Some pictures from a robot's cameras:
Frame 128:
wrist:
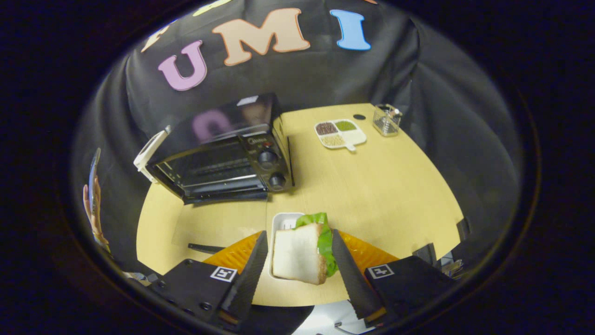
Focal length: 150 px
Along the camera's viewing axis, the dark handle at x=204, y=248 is 27 cm out.
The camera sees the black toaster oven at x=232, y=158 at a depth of 40 cm.
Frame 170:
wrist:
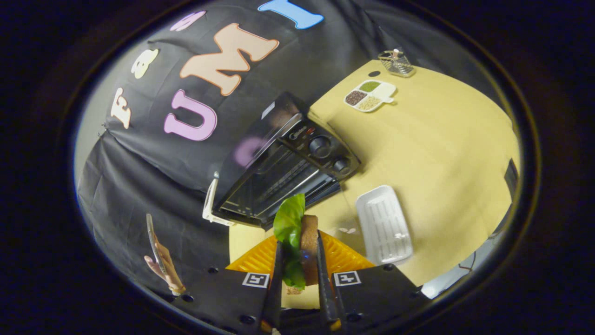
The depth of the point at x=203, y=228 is 82 cm.
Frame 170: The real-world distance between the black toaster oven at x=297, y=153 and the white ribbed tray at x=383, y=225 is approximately 21 cm.
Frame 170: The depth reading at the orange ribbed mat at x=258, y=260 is 9 cm.
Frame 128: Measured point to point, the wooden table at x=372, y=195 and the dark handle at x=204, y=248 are 44 cm apart.
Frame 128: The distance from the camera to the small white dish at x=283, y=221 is 31 cm.
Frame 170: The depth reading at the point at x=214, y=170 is 87 cm.
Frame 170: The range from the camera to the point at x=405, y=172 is 25 cm.
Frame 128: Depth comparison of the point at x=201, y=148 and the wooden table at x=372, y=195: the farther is the wooden table at x=372, y=195.
